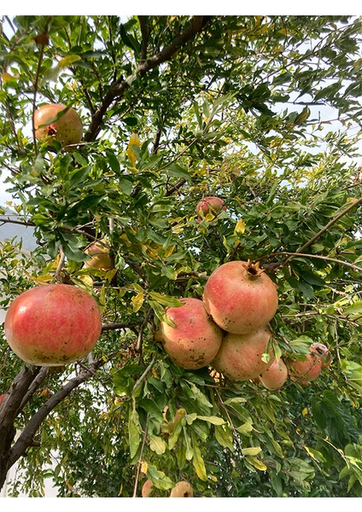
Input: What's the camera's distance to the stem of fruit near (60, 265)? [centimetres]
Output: About 51.1 cm
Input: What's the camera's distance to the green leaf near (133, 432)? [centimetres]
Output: About 49.4 cm
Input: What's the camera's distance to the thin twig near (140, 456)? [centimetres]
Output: About 48.7 cm
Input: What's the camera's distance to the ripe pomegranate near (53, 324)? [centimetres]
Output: About 47.2 cm
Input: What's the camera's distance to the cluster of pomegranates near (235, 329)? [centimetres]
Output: About 53.8 cm
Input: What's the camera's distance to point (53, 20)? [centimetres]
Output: About 41.0 cm
